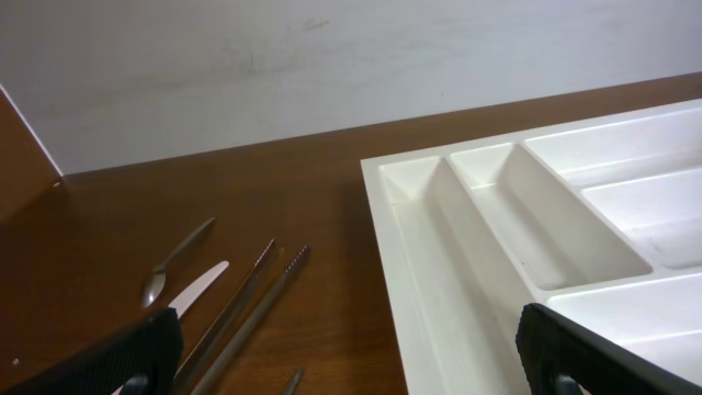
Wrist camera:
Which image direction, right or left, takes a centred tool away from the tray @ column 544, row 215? left
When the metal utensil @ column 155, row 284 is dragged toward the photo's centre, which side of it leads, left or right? right
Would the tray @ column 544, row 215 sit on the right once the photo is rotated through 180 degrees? no
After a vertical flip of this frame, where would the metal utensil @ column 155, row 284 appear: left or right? left
